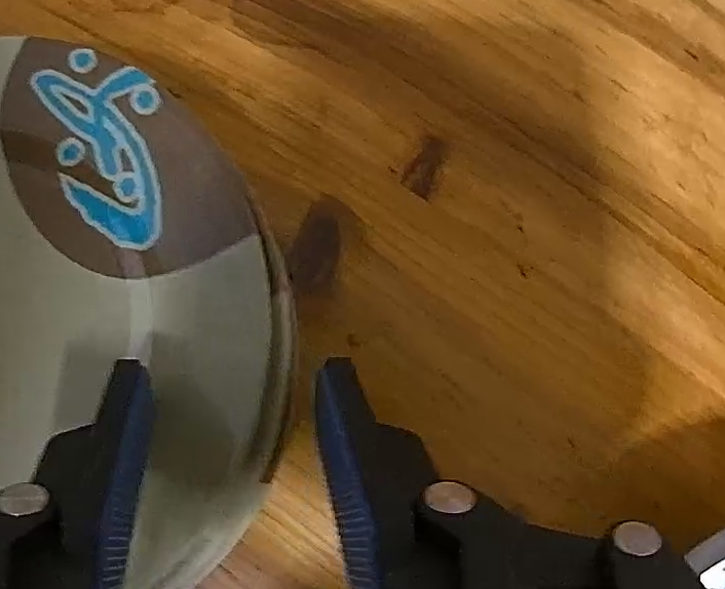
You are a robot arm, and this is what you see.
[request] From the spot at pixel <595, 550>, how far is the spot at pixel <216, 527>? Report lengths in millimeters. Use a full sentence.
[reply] A straight line from the spot at pixel <595, 550> to the spot at pixel <216, 527> would be 76 mm long.
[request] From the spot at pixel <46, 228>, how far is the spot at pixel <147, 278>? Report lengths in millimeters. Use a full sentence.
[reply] A straight line from the spot at pixel <46, 228> to the spot at pixel <147, 278> would be 29 mm long.
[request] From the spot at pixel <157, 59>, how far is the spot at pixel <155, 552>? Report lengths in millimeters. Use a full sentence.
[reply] A straight line from the spot at pixel <157, 59> to the spot at pixel <155, 552> would be 140 mm long.
